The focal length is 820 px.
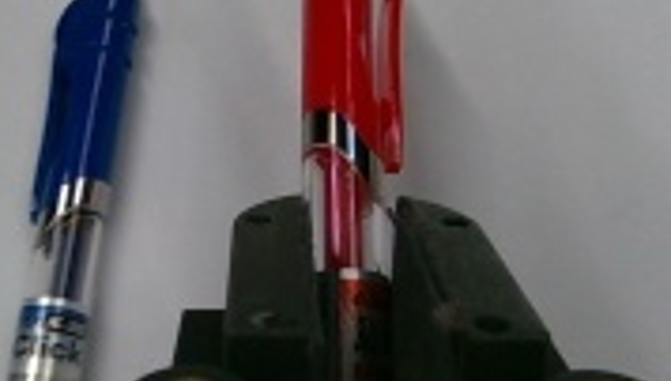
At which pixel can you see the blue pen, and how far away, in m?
(73, 224), 0.140 m

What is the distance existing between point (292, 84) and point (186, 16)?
0.090ft

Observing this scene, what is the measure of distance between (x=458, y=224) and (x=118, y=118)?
8.2 cm

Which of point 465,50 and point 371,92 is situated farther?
point 465,50

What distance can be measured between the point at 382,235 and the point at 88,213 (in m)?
0.066

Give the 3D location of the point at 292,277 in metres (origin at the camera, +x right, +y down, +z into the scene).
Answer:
(-0.004, 0.009, 0.082)

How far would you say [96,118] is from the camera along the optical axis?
0.487ft

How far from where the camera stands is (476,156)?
0.158m

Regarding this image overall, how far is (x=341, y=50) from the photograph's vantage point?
105 millimetres

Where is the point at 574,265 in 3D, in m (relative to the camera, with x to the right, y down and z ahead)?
(0.042, 0.013, 0.149)

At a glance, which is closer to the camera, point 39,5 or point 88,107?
point 88,107

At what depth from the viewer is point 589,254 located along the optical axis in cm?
15.0

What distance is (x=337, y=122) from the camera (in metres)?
0.101

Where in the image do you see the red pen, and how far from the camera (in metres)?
(352, 35), 0.106 metres

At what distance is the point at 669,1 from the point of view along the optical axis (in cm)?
17.3

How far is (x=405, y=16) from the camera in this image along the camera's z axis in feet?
0.558

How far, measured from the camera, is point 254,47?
0.166 m

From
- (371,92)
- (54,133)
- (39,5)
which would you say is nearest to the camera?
(371,92)

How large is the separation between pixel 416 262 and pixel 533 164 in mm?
77
